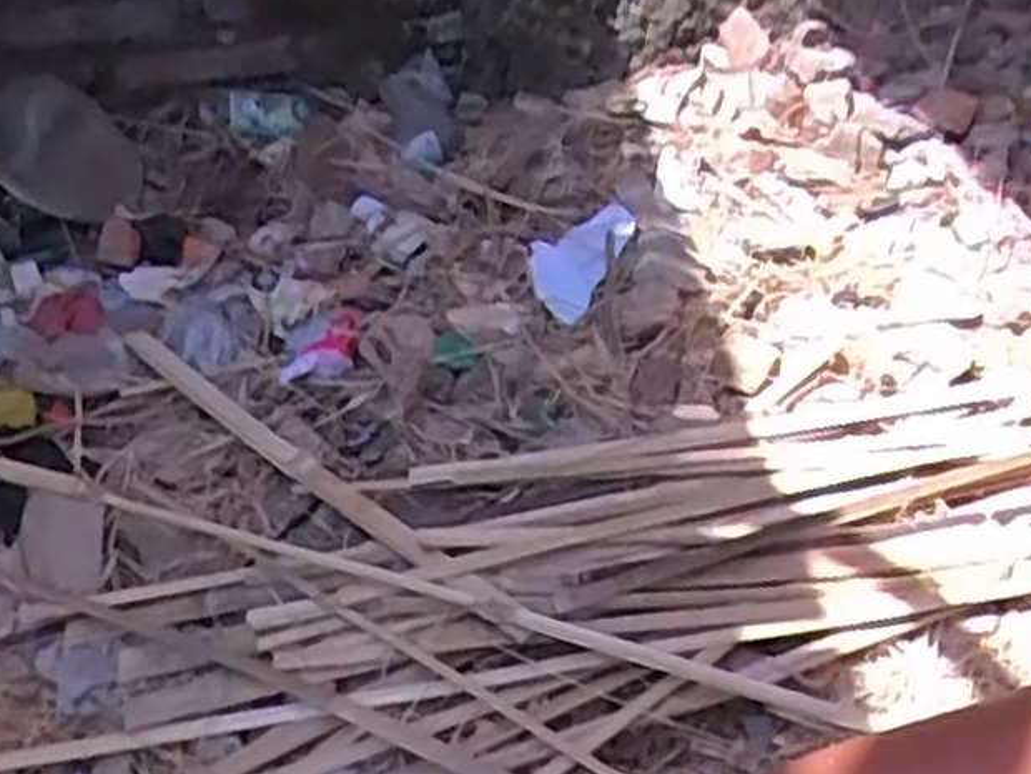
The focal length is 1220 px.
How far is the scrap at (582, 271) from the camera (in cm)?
127.3
